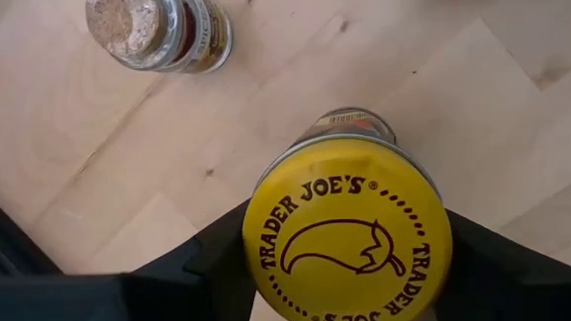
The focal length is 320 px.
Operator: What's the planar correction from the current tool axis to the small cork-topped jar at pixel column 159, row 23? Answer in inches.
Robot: 2.5 in left, then 2.5 in up
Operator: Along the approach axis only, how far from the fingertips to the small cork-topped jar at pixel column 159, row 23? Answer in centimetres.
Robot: 3.3 cm
